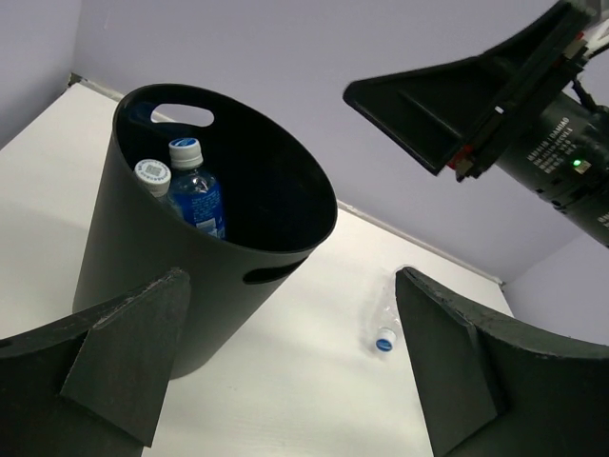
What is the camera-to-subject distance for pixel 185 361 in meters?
0.375

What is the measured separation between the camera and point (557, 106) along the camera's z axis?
21.0 cm

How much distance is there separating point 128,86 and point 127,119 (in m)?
0.482

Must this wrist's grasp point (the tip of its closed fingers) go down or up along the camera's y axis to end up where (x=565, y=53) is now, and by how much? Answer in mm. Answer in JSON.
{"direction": "up", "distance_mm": 103}

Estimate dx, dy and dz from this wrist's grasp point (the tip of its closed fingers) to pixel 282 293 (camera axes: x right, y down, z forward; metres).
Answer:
(-0.033, 0.077, 0.431)

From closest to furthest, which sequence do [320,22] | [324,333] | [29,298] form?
[29,298], [324,333], [320,22]

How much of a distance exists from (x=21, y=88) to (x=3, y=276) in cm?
30.2

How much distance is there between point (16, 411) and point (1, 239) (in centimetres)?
45.0

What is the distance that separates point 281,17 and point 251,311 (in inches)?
20.05

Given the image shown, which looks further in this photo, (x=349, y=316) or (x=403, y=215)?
(x=403, y=215)

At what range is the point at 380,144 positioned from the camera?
787 millimetres

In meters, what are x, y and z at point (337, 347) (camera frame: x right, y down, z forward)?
(0.046, 0.173, 0.569)

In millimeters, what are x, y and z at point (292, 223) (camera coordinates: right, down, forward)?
(-15, -11, 390)

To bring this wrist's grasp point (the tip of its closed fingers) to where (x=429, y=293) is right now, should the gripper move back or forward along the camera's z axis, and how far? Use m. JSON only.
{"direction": "back", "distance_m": 0.037}

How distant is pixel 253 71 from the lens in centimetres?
68.1

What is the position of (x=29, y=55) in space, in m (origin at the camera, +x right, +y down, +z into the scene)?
(-0.383, -0.245, 0.507)

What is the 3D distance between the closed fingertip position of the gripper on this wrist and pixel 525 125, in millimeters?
156

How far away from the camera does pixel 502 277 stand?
43.10 inches

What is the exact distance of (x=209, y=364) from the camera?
17.48 inches

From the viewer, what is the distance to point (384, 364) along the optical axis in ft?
1.971

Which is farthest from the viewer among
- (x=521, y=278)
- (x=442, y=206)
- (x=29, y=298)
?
(x=521, y=278)

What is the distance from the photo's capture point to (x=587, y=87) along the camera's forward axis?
698 millimetres

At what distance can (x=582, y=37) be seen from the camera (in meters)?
0.178

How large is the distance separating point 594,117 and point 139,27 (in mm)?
674

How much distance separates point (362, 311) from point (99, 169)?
18.73 inches

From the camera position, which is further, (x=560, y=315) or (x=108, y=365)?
(x=560, y=315)

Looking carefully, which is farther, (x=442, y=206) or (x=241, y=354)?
(x=442, y=206)
